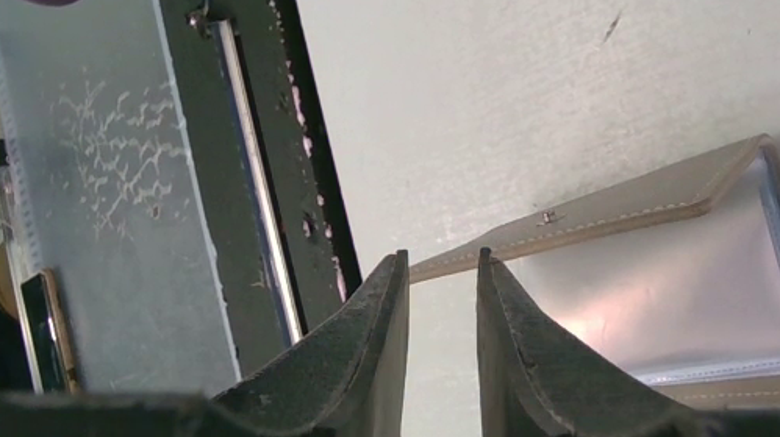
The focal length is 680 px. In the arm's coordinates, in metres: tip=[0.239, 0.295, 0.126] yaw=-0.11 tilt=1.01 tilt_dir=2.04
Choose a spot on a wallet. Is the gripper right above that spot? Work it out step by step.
Wallet: at (660, 262)
Spot straight below the gripper: (597, 229)
Error right in the image ~ 0.002 m
Error up in the image ~ -0.016 m
Image right, in the arm's axes = (cos(yaw), sin(yaw)) = (cos(-0.11), sin(-0.11)) = (0.994, -0.110)
Image up, in the arm's axes = (-sin(yaw), cos(yaw)) = (0.110, 0.994)
Move = error right * image right + error up * image up = 0.002 * (0.994, -0.110) + (-0.016) * (0.110, 0.994) = (0.000, -0.016) m
New position = tip + move = (0.239, 0.295) + (0.000, -0.016) = (0.239, 0.279) m
Length of the move = sqrt(0.000**2 + (-0.016)**2) = 0.016 m
Lined up (within 0.02 m)? 0.016 < 0.02, so yes
